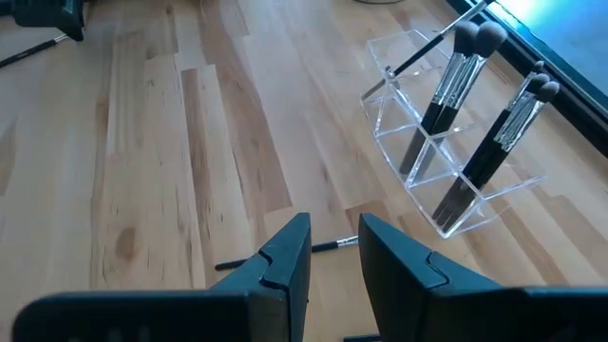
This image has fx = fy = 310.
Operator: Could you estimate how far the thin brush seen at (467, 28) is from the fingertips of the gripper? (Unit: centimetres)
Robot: About 22.8cm
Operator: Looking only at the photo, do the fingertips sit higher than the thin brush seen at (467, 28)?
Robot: No
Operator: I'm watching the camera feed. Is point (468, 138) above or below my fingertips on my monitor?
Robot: Above
